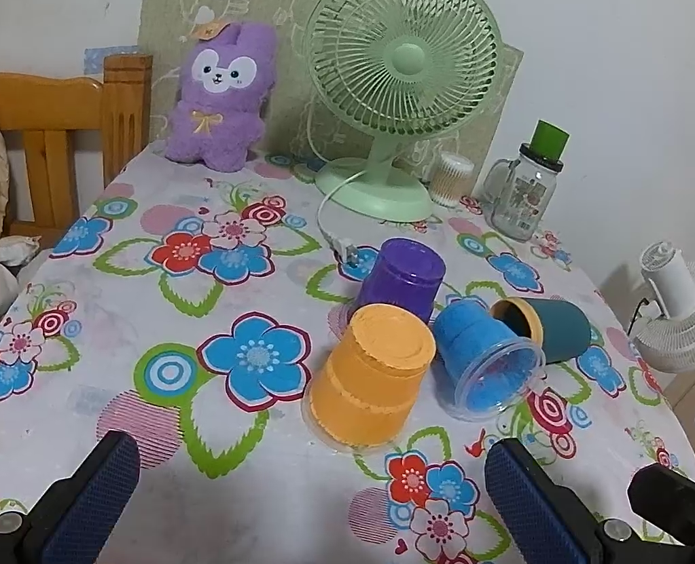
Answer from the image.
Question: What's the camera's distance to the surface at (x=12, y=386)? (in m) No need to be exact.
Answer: 0.21 m

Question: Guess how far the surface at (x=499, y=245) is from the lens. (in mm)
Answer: 584 mm

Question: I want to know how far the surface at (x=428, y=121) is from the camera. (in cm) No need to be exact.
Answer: 45 cm

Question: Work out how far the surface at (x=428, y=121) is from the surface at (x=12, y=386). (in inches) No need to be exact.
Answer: 19 in

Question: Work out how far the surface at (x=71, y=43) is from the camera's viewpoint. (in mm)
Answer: 480 mm

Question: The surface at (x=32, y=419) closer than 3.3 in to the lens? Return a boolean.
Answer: False

